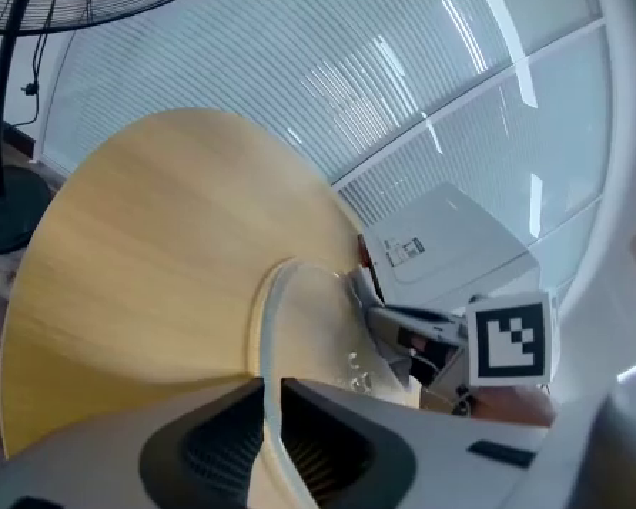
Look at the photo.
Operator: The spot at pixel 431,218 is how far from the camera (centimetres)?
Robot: 41.6
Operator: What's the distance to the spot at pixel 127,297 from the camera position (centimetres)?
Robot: 6.6
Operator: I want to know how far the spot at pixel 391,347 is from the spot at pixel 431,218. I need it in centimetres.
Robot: 28.3
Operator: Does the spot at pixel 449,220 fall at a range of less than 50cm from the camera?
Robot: yes
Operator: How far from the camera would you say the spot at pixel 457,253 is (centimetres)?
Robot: 33.5
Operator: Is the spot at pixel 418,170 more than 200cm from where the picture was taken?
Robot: no
